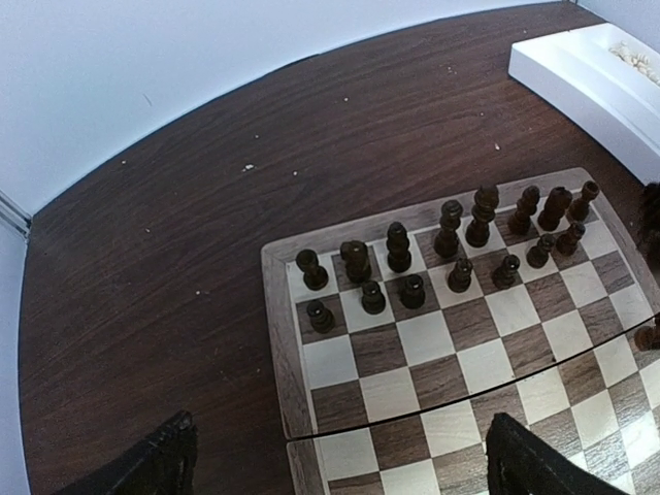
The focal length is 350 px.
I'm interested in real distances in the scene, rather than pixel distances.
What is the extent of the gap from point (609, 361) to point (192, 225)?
1.206 ft

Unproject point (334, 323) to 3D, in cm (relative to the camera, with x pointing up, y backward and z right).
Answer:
(-4.2, -22.0, -0.3)

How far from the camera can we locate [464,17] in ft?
1.513

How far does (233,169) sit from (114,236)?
0.518 ft

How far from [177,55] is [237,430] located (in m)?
0.457

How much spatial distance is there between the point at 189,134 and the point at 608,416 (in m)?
0.506

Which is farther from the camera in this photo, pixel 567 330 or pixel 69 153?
pixel 69 153

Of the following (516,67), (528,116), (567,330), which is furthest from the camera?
(516,67)

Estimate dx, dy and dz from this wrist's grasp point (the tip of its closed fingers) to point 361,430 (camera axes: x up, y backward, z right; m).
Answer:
(-0.048, -0.092, 0.012)

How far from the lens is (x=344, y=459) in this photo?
0.178 m

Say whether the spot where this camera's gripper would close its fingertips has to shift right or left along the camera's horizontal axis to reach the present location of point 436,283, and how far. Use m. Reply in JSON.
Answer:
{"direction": "right", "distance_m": 0.063}

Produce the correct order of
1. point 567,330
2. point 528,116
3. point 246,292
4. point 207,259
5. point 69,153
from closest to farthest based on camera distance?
point 567,330
point 246,292
point 207,259
point 528,116
point 69,153

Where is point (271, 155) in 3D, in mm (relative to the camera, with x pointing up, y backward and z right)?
(107, -347, -71)

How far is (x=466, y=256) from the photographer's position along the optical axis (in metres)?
0.229

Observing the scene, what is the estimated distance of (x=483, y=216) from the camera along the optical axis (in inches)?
8.04

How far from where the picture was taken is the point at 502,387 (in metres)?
0.182

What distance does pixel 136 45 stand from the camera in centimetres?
34.6

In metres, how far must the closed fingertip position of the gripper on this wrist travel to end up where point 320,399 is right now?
0.111

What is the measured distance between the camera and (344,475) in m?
0.173

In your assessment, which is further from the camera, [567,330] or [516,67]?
[516,67]

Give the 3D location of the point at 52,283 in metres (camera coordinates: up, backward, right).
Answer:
(-0.031, -0.323, -0.352)

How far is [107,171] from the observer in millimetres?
403

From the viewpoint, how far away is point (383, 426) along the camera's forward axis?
184 mm

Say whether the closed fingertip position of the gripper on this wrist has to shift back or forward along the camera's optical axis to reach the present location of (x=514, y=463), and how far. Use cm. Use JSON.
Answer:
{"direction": "back", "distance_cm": 2.0}

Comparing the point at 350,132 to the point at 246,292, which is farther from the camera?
the point at 350,132

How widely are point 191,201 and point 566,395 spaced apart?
1.202 ft

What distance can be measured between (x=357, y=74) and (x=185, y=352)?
0.372 meters
